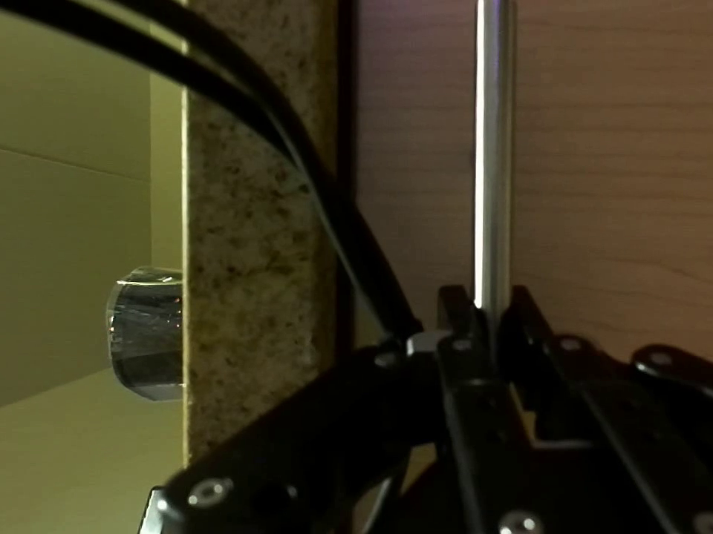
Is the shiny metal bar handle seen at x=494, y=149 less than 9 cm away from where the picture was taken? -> No.
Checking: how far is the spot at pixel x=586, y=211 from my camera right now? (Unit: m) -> Approximately 0.174 m.
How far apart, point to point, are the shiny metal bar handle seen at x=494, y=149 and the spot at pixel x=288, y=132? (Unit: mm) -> Approximately 56 mm.
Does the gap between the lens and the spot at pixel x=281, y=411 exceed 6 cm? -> Yes.
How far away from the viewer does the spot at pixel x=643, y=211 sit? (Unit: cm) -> Approximately 17.1 cm.
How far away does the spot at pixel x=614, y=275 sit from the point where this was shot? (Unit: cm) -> Approximately 17.3 cm.
